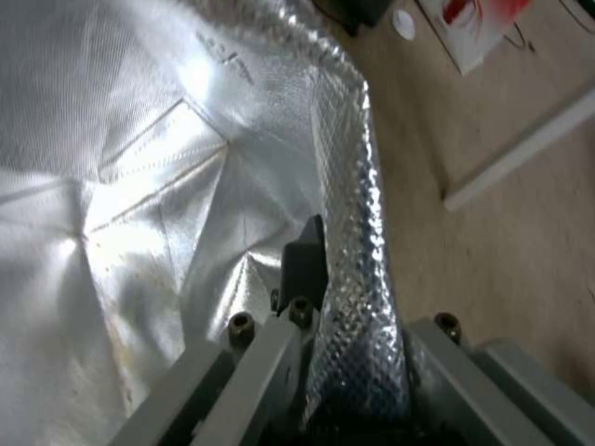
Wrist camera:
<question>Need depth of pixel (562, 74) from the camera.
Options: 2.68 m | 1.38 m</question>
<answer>1.38 m</answer>
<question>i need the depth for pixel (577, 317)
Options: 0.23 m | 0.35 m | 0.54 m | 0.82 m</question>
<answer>0.82 m</answer>
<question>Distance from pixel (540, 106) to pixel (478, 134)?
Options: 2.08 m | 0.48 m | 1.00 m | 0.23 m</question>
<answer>0.48 m</answer>
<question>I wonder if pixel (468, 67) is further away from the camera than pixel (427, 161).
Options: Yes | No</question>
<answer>Yes</answer>
